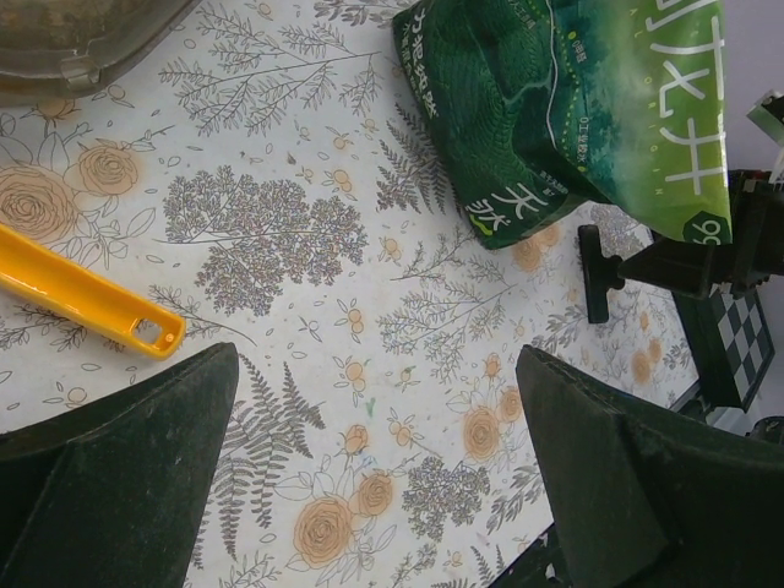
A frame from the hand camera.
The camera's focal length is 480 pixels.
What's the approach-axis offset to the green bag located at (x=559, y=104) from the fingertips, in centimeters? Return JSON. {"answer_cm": 19.3}
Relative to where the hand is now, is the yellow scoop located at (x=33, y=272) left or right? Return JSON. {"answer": "left"}
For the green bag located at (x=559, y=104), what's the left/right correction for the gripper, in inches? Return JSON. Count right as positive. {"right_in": 4.2}
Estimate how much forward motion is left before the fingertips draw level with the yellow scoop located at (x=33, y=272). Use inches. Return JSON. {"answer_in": 2.4}
